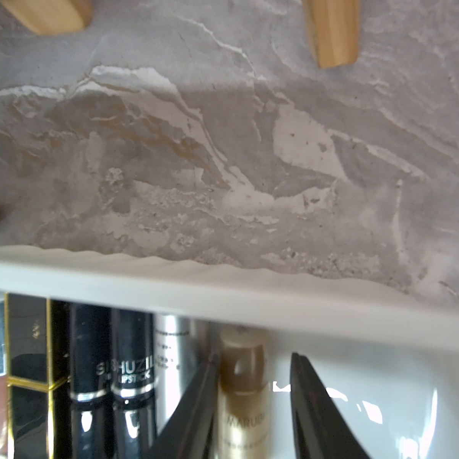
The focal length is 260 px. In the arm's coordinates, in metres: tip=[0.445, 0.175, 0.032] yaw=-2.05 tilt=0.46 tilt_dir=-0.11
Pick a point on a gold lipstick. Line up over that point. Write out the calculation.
Gold lipstick: at (242, 381)
Where the gripper would land: (271, 374)
Offset right in the image ~ -0.010 m
Offset up in the image ~ -0.001 m
Image right, in the arm's axes = (cos(yaw), sin(yaw)) = (cos(-2.05), sin(-2.05)) = (-0.461, -0.887)
Image up, in the arm's axes = (-sin(yaw), cos(yaw)) = (0.887, -0.461)
Move = offset right * image right + offset up * image up = -0.010 * (-0.461, -0.887) + (-0.001) * (0.887, -0.461) = (0.004, 0.009) m
Goal = tip + move = (0.445, 0.175) + (0.004, 0.009) = (0.449, 0.184) m
Length of the move = sqrt(0.004**2 + 0.009**2) = 0.010 m
Lined up to begin with (within 0.02 m)? 0.010 < 0.02, so yes
